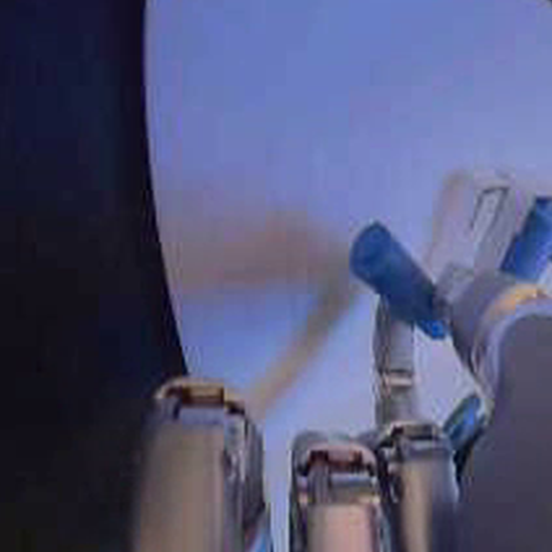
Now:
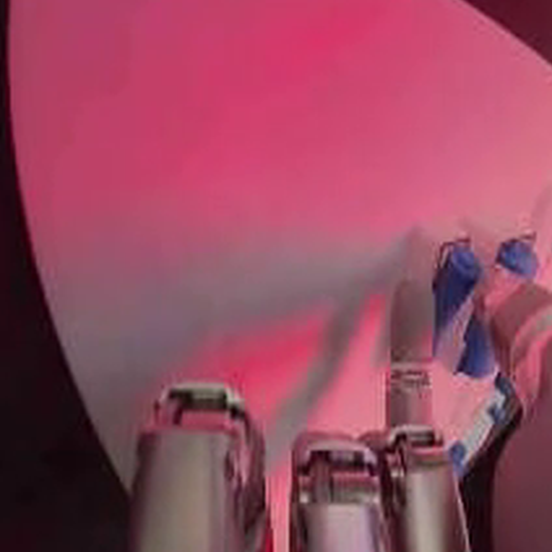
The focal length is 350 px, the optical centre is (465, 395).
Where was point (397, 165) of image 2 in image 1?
[450, 110]
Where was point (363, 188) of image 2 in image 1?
[420, 125]
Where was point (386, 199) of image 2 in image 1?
[438, 139]
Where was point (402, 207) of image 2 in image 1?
[451, 148]
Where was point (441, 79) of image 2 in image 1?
[496, 40]
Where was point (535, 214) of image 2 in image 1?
out of view
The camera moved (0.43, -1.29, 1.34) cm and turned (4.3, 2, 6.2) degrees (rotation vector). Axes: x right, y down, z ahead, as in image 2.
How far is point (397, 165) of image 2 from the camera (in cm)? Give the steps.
In image 1: (450, 110)
Lens distortion: too large to triangulate
Depth ≈ 10.1 cm
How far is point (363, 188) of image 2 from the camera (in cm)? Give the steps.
In image 1: (420, 125)
Lens distortion: too large to triangulate
Depth ≈ 9.6 cm
